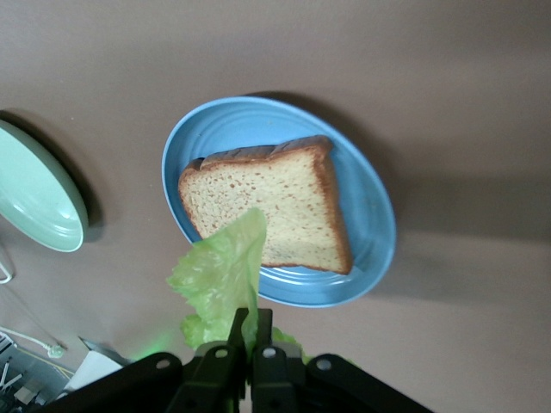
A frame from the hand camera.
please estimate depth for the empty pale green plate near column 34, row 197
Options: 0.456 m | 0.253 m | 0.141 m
0.456 m
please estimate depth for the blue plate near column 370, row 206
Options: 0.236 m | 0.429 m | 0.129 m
0.236 m
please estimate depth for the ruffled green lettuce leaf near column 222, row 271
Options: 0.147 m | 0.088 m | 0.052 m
0.147 m
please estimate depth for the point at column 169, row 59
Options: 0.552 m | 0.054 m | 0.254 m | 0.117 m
0.254 m
